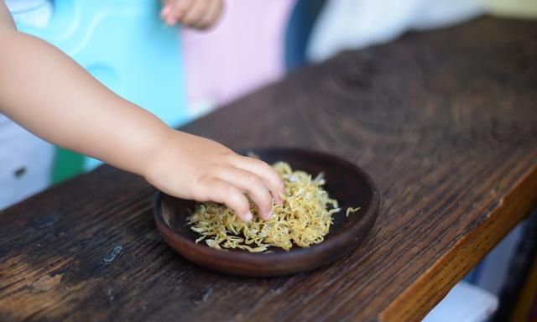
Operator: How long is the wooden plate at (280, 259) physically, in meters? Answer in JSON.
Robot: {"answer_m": 0.150}
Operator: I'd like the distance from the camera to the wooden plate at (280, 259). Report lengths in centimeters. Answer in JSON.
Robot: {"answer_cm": 59.3}
